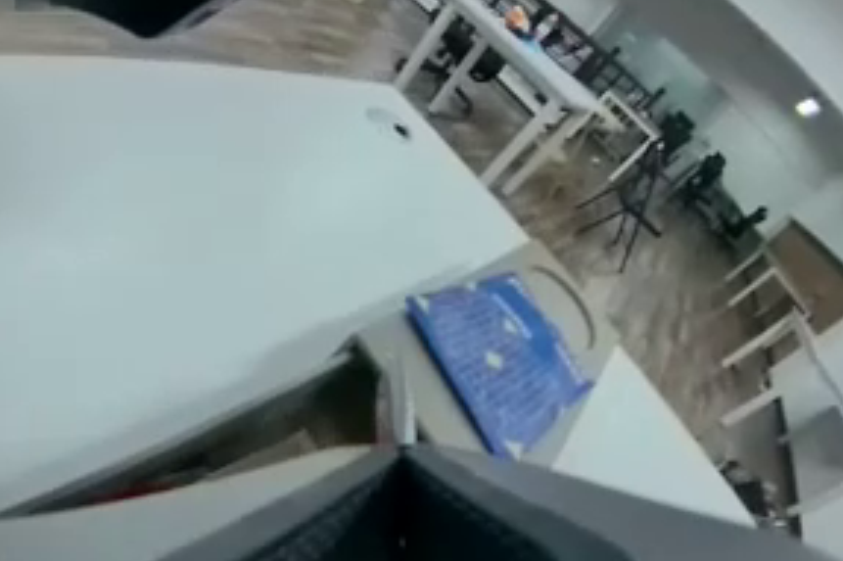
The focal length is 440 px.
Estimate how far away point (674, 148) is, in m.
5.546
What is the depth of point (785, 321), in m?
2.676
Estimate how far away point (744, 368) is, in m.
3.350
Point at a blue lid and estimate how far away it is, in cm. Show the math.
Location: (494, 359)
Edge pixels: (461, 286), (549, 433)
Span in pixels = sqrt((549 - 461)^2 + (433 - 286)^2) = 171 px
True span: about 9.4 cm
Depth = focal length * true span / span in pixels = 440 * 9.4 / 171 = 24.2 cm
